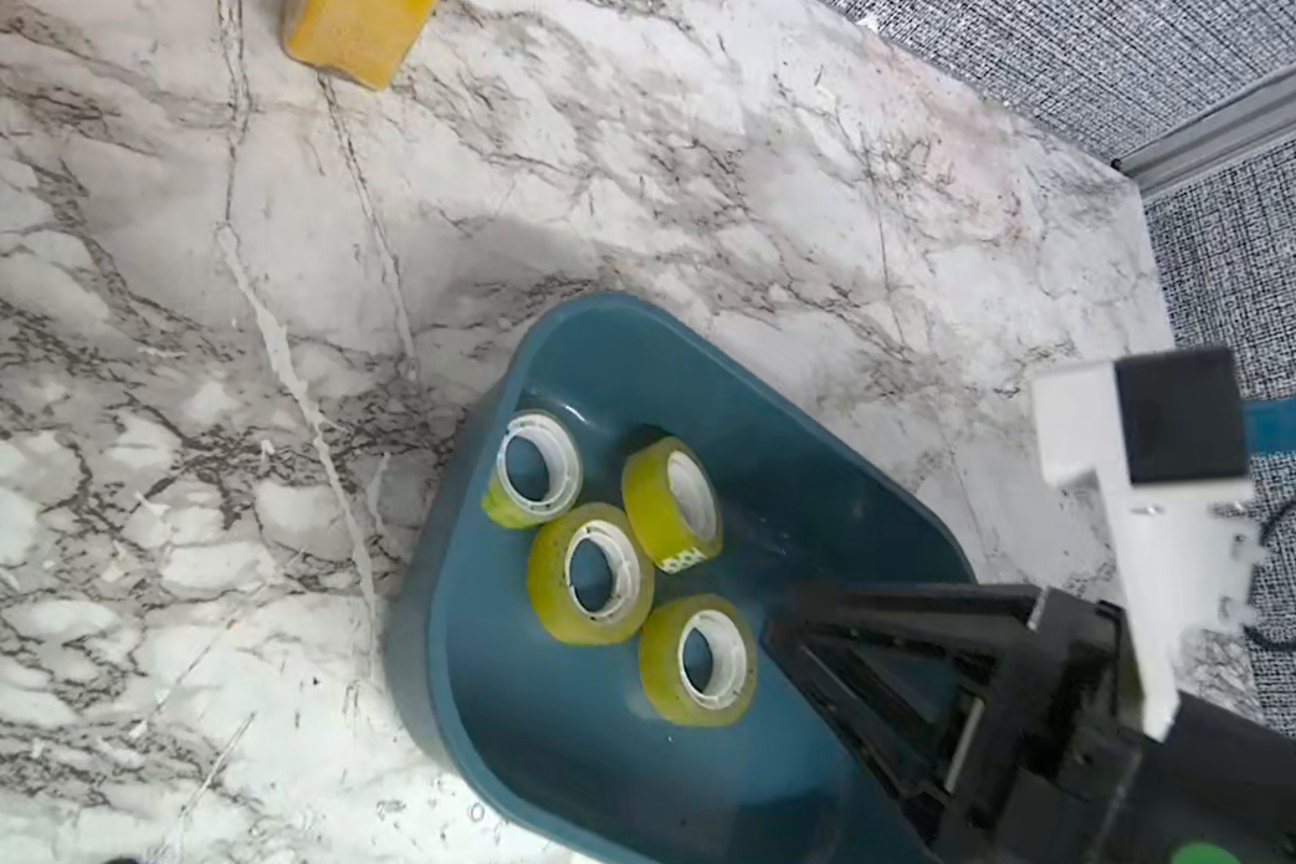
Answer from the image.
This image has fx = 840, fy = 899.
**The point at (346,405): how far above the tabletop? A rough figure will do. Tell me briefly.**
Its height is 0mm.

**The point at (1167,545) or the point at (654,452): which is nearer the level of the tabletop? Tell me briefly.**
It's the point at (654,452).

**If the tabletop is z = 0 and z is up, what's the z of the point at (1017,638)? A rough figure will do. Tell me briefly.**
It's 139mm up.

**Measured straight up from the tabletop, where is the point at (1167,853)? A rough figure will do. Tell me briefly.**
It's 161mm up.

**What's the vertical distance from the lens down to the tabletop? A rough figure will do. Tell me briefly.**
It's 268mm up.

